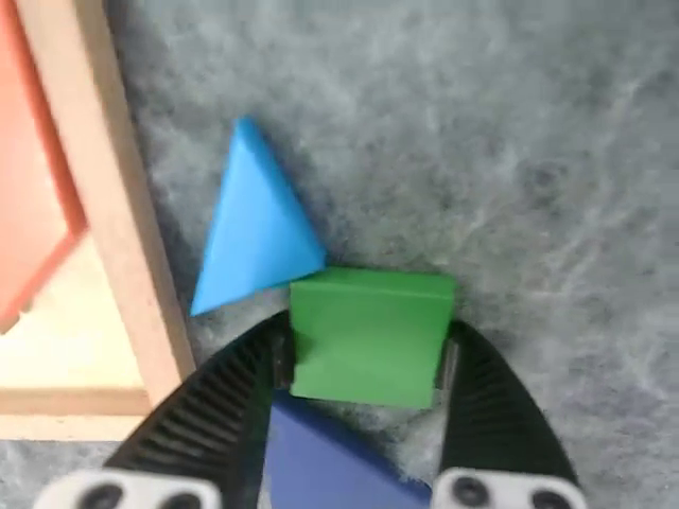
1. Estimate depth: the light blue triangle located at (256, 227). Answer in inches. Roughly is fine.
4 inches.
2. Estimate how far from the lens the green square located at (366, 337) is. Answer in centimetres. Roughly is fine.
12 centimetres.
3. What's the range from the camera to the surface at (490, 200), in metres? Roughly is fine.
0.11 metres.
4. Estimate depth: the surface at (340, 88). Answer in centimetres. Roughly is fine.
10 centimetres.
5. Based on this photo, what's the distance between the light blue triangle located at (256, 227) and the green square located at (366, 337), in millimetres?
39 millimetres.
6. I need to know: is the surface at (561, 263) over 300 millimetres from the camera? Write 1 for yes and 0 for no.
0
